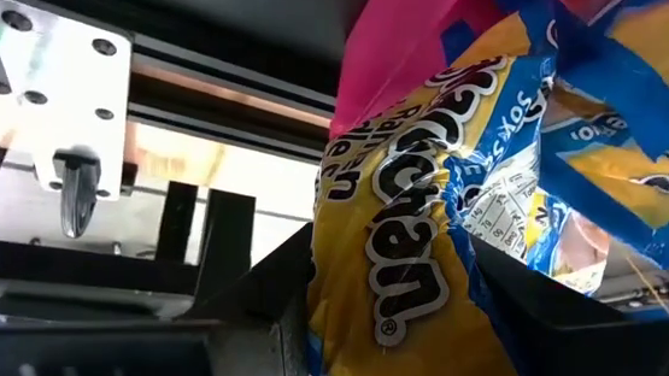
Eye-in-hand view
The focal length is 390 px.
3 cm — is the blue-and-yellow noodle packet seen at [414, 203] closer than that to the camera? No
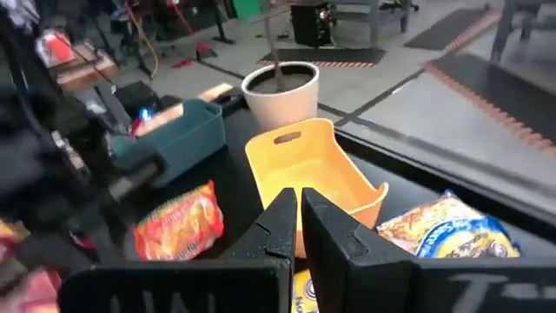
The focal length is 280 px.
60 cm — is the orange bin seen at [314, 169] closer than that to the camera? Yes
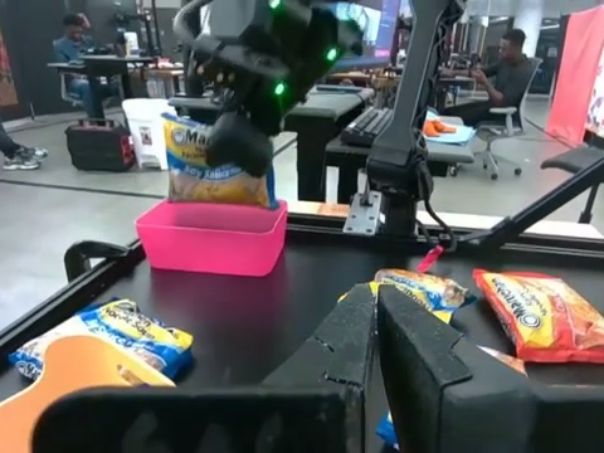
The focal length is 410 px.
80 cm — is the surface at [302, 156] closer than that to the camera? No
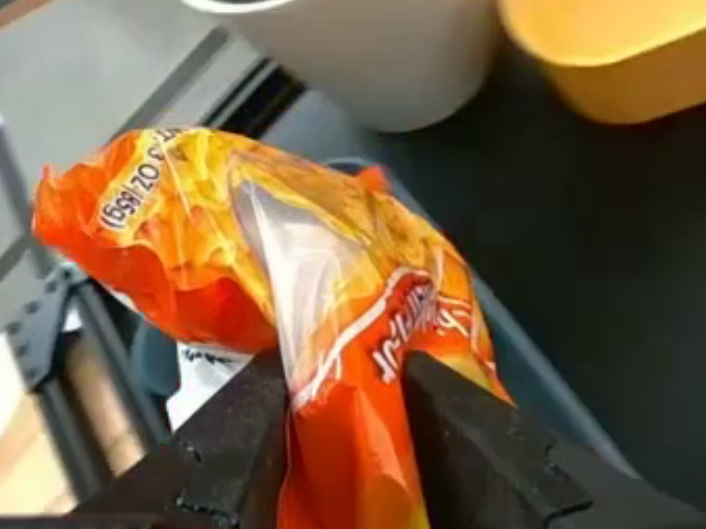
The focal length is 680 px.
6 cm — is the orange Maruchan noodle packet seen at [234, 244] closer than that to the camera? No
